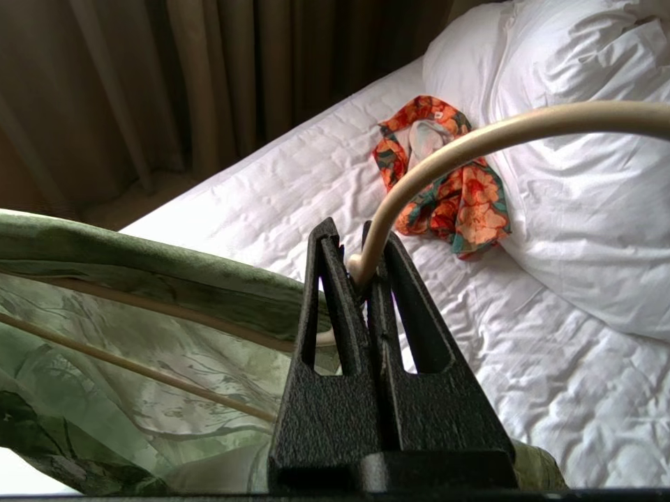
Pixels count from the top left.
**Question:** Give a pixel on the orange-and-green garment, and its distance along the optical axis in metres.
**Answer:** 453,188, 0.937 meters

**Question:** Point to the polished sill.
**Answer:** Not in view

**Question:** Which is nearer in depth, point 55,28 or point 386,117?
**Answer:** Point 386,117

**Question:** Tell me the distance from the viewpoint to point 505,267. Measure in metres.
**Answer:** About 0.961 meters

